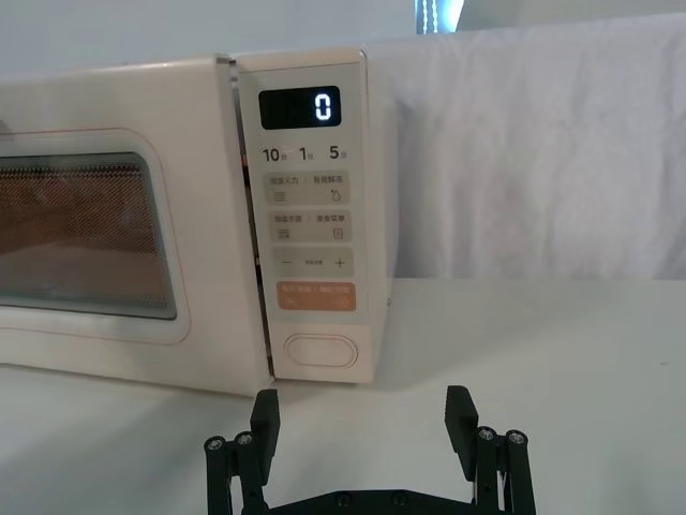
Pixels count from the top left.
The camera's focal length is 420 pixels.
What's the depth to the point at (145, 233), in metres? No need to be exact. 0.32 metres
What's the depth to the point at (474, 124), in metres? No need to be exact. 0.55 metres
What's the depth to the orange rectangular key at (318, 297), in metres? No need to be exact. 0.31 metres
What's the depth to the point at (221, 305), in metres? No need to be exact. 0.33 metres
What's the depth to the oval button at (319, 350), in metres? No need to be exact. 0.32 metres
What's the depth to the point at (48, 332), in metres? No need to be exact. 0.37 metres
